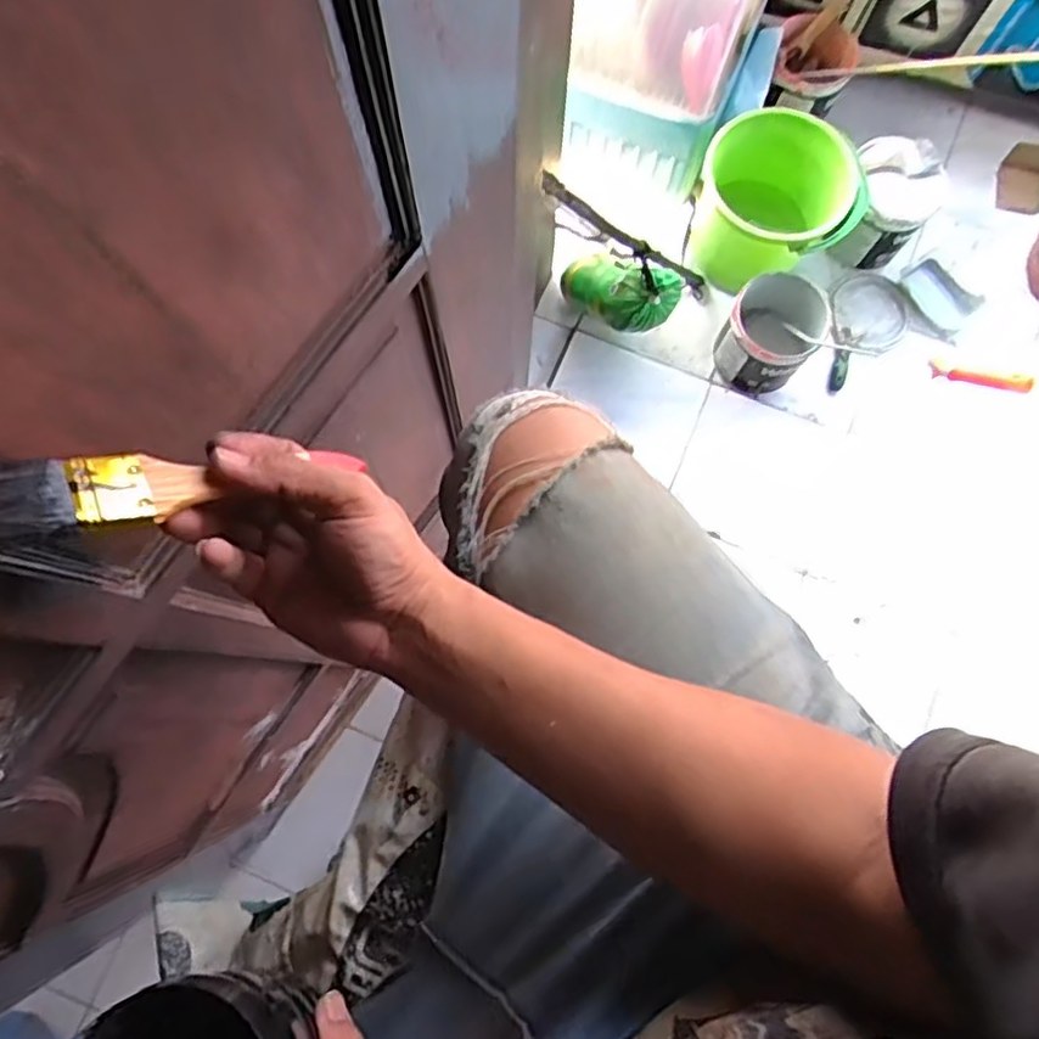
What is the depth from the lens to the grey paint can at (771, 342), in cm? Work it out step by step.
Edges: (808, 280), (730, 386)
Physical span parallel to the image plane ~ 25.8 cm
Span in pixels = sqrt((808 - 730)**2 + (386 - 280)**2) = 132 px
Focal length ~ 790 px
Distance = focal length * physical span / span in pixels = 790 * 25.8 / 132 = 154.4 cm
